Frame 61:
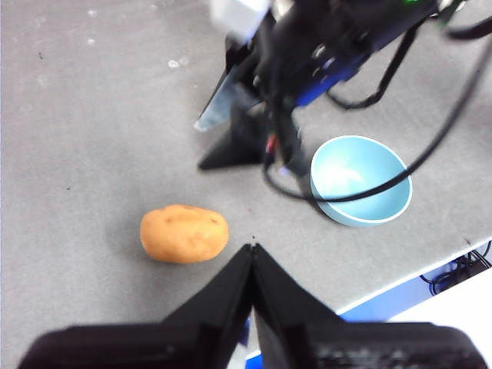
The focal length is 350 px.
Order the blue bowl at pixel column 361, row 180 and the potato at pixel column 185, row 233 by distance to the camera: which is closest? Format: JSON {"estimate": "potato"}
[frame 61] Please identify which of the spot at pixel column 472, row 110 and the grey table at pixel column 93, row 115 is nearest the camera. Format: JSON {"estimate": "grey table at pixel column 93, row 115"}
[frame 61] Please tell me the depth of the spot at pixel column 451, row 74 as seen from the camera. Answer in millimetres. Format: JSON {"estimate_mm": 596}
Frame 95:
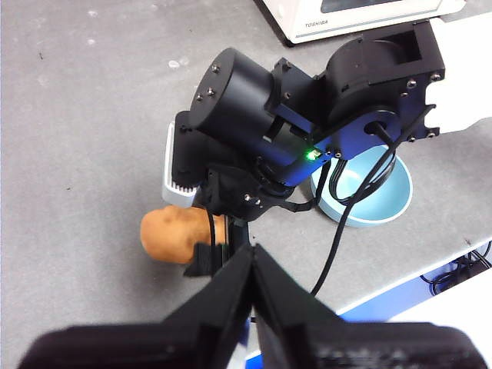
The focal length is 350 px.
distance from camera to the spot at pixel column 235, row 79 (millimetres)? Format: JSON {"estimate_mm": 213}
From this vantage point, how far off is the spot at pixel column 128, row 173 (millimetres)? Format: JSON {"estimate_mm": 443}
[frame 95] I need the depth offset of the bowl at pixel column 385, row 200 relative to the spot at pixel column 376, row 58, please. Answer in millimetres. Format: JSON {"estimate_mm": 218}
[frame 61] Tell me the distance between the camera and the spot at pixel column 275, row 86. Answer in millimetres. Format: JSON {"estimate_mm": 263}
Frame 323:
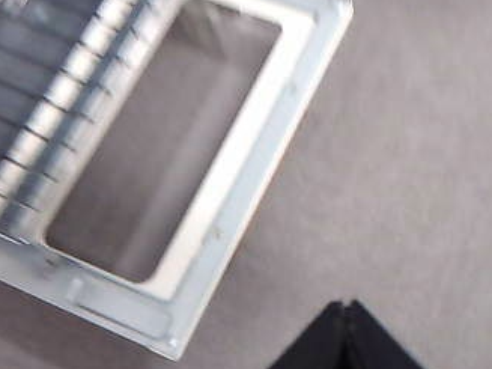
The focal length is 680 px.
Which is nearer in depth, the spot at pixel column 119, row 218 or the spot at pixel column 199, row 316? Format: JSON {"estimate": "spot at pixel column 199, row 316"}
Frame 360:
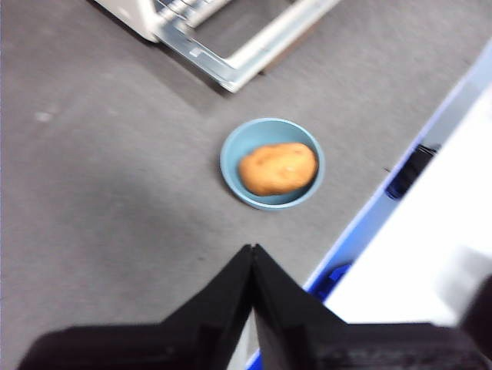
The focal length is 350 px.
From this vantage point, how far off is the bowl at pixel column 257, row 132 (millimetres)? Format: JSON {"estimate_mm": 447}
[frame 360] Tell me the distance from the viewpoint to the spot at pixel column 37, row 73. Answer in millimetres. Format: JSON {"estimate_mm": 530}
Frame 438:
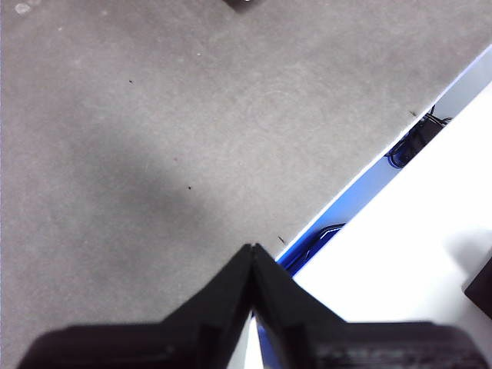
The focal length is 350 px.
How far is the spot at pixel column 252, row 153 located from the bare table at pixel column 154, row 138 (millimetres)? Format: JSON {"estimate_mm": 107}
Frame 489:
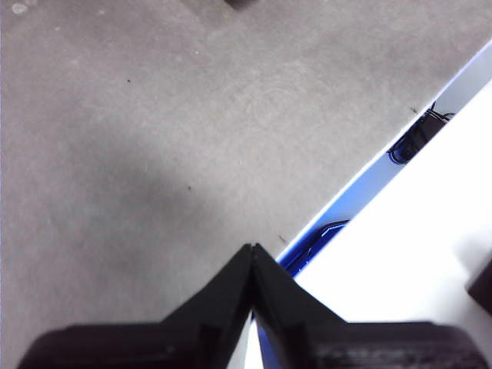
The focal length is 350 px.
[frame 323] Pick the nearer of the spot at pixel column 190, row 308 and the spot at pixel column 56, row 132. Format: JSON {"estimate": "spot at pixel column 190, row 308"}
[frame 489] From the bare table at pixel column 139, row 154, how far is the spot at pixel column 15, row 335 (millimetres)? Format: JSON {"estimate_mm": 199}
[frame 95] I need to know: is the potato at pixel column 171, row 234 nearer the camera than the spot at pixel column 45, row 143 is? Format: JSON {"estimate": true}
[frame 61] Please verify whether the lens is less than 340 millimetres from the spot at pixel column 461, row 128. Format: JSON {"estimate": false}
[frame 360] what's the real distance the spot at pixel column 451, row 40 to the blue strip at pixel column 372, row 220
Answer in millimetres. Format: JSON {"estimate_mm": 343}
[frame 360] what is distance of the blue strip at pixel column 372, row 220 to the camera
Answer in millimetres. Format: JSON {"estimate_mm": 440}
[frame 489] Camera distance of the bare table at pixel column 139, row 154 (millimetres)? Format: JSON {"estimate_mm": 369}
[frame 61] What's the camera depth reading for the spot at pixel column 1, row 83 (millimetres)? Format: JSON {"estimate_mm": 492}
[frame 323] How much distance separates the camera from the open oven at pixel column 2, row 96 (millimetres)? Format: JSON {"estimate_mm": 479}
